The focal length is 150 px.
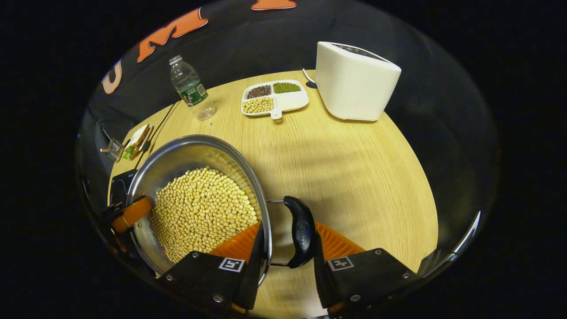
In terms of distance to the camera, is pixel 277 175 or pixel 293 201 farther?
pixel 277 175

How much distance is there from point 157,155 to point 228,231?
0.594 ft

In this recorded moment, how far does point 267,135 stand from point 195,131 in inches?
7.59

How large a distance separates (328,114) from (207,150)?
0.258 m

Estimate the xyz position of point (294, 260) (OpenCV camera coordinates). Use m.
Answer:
(0.012, 0.089, 0.109)

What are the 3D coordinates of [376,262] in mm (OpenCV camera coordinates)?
(56, 60, 56)

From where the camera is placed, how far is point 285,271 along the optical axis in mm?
159

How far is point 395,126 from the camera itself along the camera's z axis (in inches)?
10.20

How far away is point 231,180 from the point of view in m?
0.207

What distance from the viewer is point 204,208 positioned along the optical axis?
0.639 feet

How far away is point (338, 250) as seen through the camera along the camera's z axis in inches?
3.34

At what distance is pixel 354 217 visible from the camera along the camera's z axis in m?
0.184

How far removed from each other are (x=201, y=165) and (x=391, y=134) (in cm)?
39.1

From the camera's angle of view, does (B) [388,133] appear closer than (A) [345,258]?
No

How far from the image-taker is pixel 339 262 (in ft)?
0.212

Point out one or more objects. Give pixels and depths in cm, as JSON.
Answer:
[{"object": "white toaster", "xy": [354, 82], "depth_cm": 17.6}]

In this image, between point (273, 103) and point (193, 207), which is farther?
point (273, 103)

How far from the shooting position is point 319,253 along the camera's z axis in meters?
0.087
